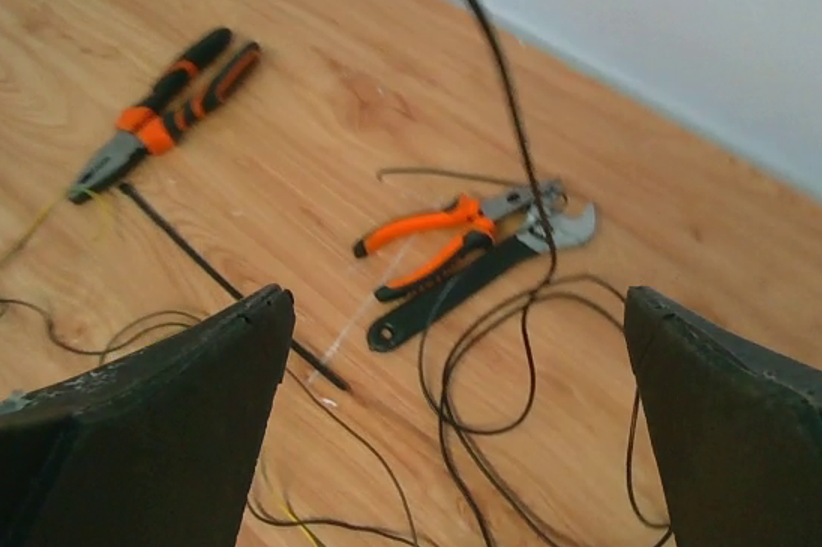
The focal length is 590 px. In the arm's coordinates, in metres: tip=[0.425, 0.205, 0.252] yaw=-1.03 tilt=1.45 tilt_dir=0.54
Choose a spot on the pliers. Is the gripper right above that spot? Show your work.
Pliers: at (150, 128)
Spot straight below the gripper: (442, 472)
Offset right in the picture ≈ -0.235 m
Offset up in the picture ≈ 0.248 m
Picture right, in the arm's axes = (cos(yaw), sin(yaw)) = (cos(-1.03), sin(-1.03)) = (0.515, -0.857)
Picture up, in the arm's axes = (-sin(yaw), cos(yaw)) = (0.857, 0.515)
Move = offset right × picture right + offset up × picture up = -0.235 × (0.515, -0.857) + 0.248 × (0.857, 0.515) = (0.092, 0.329) m
Target = tip + move = (0.425, 0.205) + (0.092, 0.329) = (0.517, 0.534) m
Length of the move = √(0.092² + 0.329²) = 0.342 m
Lined up (within 0.02 m)? 0.342 ≥ 0.02, so no
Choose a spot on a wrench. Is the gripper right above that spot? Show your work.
Wrench: at (407, 319)
Spot straight below the gripper: (442, 472)
Offset right in the picture ≈ -0.025 m
Offset up in the picture ≈ 0.094 m
Picture right, in the arm's axes = (cos(yaw), sin(yaw)) = (cos(-1.03), sin(-1.03)) = (0.515, -0.857)
Picture up, in the arm's axes = (-sin(yaw), cos(yaw)) = (0.857, 0.515)
Move = offset right × picture right + offset up × picture up = -0.025 × (0.515, -0.857) + 0.094 × (0.857, 0.515) = (0.068, 0.070) m
Target = tip + move = (0.425, 0.205) + (0.068, 0.070) = (0.493, 0.275) m
Length of the move = √(0.068² + 0.070²) = 0.098 m
Lined up (within 0.02 m)? 0.098 ≥ 0.02, so no
